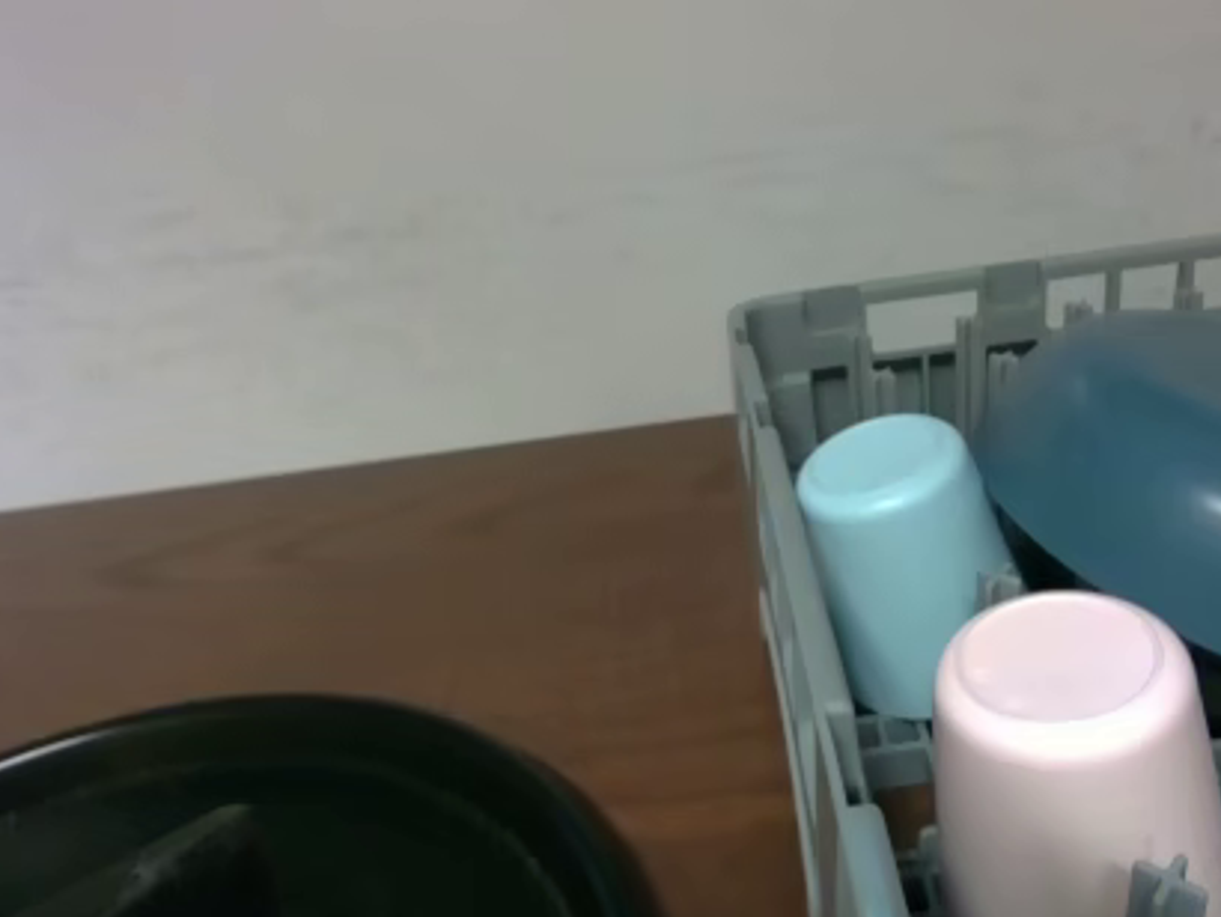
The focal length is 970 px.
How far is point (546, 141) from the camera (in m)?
0.538
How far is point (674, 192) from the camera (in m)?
0.557
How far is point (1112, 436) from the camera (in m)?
0.284
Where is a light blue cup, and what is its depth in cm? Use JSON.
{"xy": [900, 525], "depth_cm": 29.6}
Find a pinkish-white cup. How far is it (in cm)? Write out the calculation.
Position in the image: (1079, 793)
Edge pixels: (938, 835), (1215, 781)
Span in pixels = √((1215 - 938)² + (835 - 781)²) = 282 px
Actual span ≈ 6.2 cm
Depth = focal length · actual span / span in pixels = 970 · 6.2 / 282 = 21.3 cm
